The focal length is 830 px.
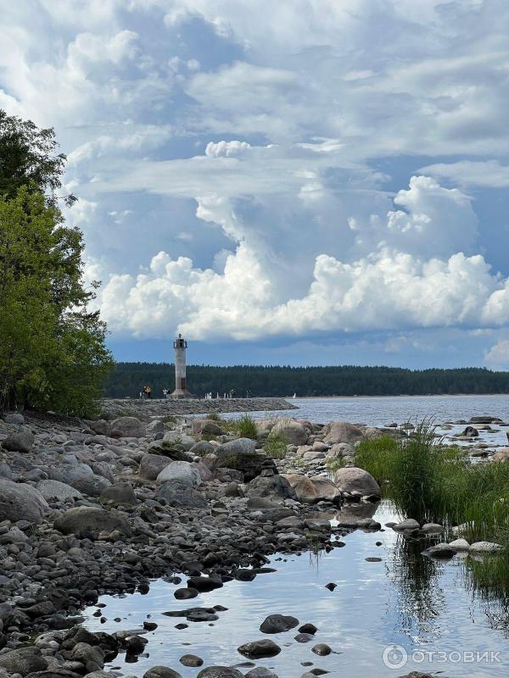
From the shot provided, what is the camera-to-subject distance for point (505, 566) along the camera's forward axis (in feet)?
32.8

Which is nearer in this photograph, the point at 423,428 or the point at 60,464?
the point at 423,428

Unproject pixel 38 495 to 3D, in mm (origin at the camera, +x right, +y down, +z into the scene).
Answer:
(-3418, 2478, 13070)

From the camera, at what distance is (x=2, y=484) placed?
12.5 m

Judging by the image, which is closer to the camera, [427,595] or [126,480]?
[427,595]

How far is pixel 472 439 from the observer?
119ft

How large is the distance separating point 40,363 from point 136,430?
12.7 feet

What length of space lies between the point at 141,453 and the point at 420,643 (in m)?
13.4

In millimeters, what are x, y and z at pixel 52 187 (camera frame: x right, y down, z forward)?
(-8785, -6575, 35844)

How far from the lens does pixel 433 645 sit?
8.35 m

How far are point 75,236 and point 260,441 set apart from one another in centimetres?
1064

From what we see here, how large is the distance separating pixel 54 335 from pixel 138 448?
23.8ft

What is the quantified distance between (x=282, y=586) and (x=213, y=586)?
2.92ft

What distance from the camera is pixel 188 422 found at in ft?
140

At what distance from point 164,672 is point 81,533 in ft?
16.0

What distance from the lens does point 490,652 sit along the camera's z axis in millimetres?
8180

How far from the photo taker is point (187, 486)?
51.0ft

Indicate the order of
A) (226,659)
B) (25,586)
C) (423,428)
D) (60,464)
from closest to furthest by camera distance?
(226,659) < (25,586) < (423,428) < (60,464)

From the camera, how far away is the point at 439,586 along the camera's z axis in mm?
10562

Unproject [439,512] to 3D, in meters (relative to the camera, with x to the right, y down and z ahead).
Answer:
(3.24, 3.05, 14.52)

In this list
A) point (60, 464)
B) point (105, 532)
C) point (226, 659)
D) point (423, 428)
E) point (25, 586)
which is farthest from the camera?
point (60, 464)

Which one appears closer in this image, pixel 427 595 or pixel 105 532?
pixel 427 595

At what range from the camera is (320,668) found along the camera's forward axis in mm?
7652
